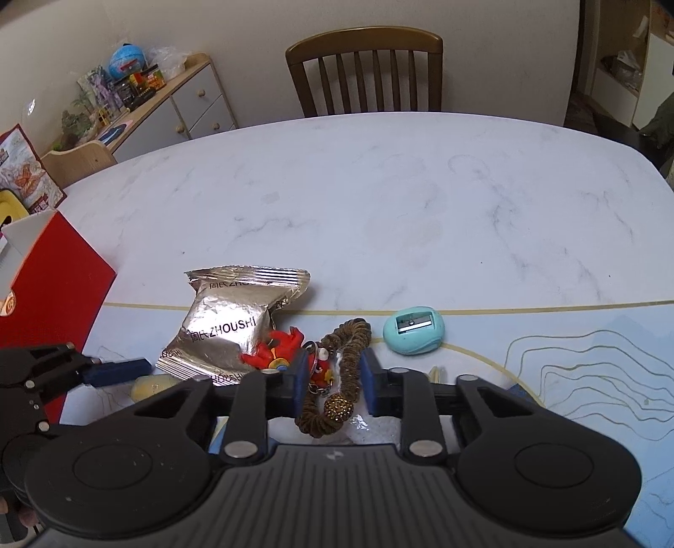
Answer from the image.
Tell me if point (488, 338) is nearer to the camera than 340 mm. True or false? True
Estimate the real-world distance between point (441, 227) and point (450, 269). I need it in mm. 42 mm
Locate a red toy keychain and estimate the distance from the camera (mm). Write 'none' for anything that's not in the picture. (274, 346), 181 mm
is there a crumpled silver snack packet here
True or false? True
